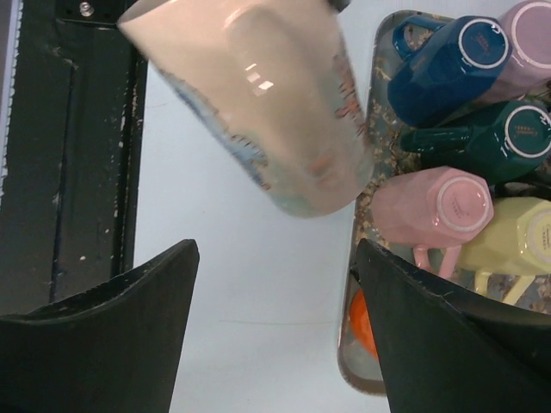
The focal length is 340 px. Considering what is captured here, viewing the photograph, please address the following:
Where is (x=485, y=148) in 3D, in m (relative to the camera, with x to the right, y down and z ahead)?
(0.190, -0.055, 0.306)

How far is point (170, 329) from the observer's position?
11.2 centimetres

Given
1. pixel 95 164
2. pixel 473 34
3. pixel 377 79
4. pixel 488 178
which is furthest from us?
pixel 377 79

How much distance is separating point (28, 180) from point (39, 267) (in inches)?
3.67

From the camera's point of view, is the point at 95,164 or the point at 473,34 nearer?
the point at 473,34

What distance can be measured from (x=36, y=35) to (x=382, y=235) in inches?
17.50

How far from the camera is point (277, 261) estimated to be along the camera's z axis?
381mm

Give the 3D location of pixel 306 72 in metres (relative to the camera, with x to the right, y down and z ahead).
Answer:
(0.012, -0.058, 0.144)

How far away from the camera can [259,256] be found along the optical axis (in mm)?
379

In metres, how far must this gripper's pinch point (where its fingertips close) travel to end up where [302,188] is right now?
0.053

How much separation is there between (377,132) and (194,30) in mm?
312

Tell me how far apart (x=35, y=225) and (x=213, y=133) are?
29.4 centimetres

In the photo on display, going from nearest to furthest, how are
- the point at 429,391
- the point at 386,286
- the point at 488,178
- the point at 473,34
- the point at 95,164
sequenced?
the point at 429,391, the point at 386,286, the point at 473,34, the point at 488,178, the point at 95,164

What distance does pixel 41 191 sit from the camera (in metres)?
0.356

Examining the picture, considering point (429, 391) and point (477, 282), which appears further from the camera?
point (477, 282)

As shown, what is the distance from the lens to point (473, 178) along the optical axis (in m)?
0.286

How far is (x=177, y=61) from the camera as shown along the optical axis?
0.138 meters

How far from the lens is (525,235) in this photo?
0.288 meters

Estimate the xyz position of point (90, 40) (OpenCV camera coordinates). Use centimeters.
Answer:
(-21.1, -18.9, 37.2)

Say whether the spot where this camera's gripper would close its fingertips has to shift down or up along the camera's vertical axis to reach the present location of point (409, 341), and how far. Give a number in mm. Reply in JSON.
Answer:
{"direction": "down", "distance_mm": 20}

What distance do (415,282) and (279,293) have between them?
29.6 centimetres

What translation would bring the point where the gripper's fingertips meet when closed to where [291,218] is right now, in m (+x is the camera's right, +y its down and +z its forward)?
(0.015, -0.006, 0.236)

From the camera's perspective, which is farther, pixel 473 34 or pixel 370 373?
pixel 370 373

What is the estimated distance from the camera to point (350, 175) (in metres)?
0.194

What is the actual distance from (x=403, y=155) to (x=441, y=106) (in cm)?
7.2

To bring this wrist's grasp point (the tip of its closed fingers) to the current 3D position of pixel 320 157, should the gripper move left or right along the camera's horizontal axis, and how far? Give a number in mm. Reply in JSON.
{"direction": "right", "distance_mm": 23}

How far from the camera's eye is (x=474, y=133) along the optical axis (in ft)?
1.030
